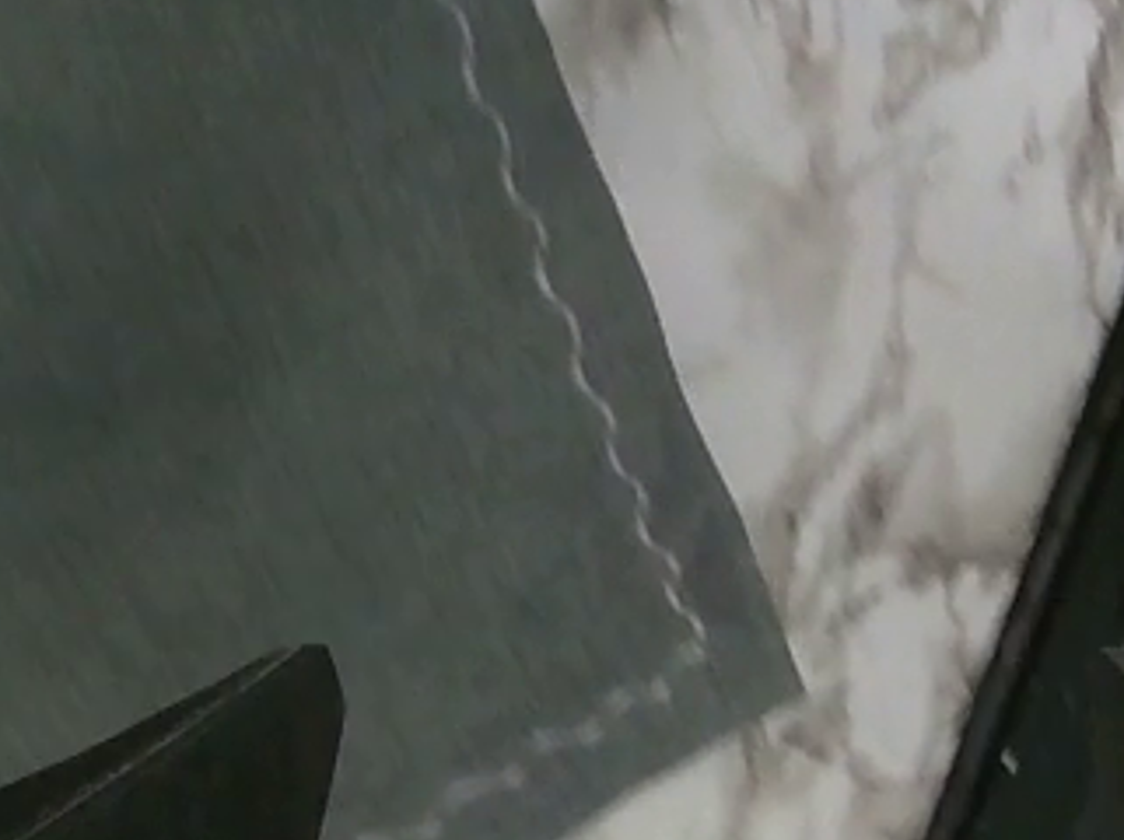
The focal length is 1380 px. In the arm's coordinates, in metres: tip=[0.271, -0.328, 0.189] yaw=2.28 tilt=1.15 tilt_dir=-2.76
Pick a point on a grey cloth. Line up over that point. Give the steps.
Grey cloth: pixel (138, 299)
Where the gripper would land: (266, 708)
Gap right in the image ≈ -0.031 m
Gap up in the image ≈ 0.077 m
Image right, in the arm's axes = (cos(yaw), sin(yaw)) = (cos(2.28), sin(2.28)) = (-0.651, 0.759)
Image up, in the arm's axes = (-sin(yaw), cos(yaw)) = (-0.759, -0.651)
Move = gap right × image right + gap up × image up = -0.031 × (-0.651, 0.759) + 0.077 × (-0.759, -0.651) = (-0.038, -0.074) m
Target = tip + move = (0.271, -0.328) + (-0.038, -0.074) = (0.233, -0.402) m
Length of the move = √((-0.038)² + (-0.074)²) = 0.083 m
Lined up already (within 0.02 m)? 0.083 ≥ 0.02, so no
